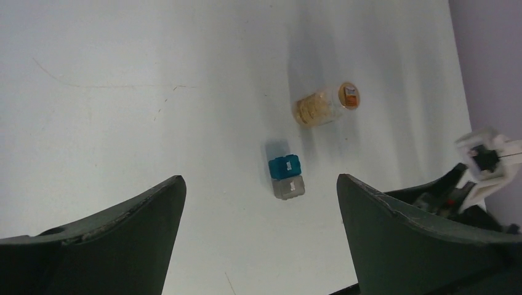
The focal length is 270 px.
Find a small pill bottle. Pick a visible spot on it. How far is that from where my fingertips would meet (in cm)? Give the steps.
Where the fingertips would meet: at (260, 181), depth ≈ 14.9 cm
Small pill bottle: at (317, 109), depth ≈ 36.1 cm
Ahead = object depth - fingertip depth = 36.1 - 14.9 = 21.2 cm
Right of the fingertips ≈ 7.7 cm
Down from the fingertips ≈ -7.2 cm
Distance = sqrt(ahead^2 + right^2 + down^2) = sqrt(21.2^2 + 7.7^2 + (-7.2)^2) = 23.7 cm
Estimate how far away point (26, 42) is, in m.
0.263
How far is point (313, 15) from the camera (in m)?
0.461
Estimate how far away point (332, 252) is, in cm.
41.2
